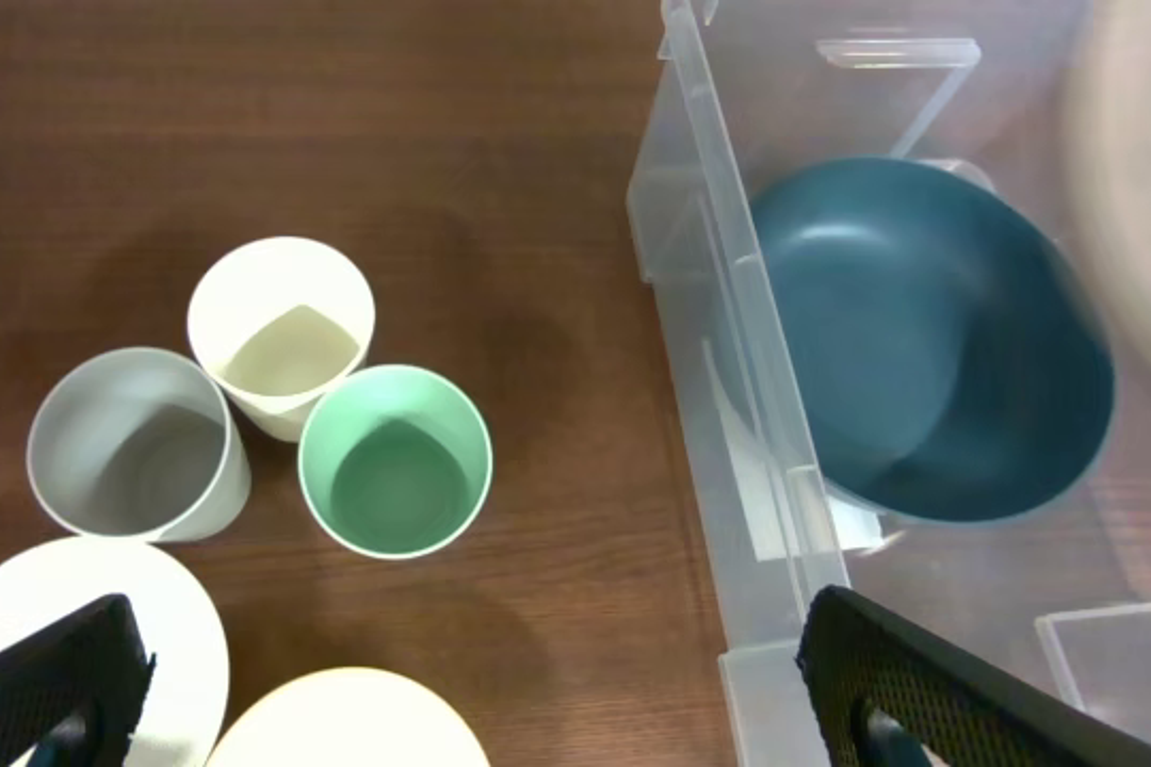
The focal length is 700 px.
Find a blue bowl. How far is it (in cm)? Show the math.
Pixel: (951, 358)
Endpoints: (896, 159), (993, 519)
Apparent span = sqrt((993 - 896)^2 + (519 - 159)^2) = 373 px
Real span: about 19.3 cm
Depth = focal length * real span / apparent span = 700 * 19.3 / 373 = 36.2 cm
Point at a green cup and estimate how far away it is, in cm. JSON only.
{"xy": [397, 454], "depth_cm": 35.2}
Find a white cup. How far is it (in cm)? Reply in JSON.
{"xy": [282, 305], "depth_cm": 33.7}
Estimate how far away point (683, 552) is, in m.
0.354
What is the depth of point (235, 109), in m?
0.431
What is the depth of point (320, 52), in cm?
45.3
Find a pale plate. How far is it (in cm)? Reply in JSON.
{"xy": [69, 572], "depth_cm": 28.9}
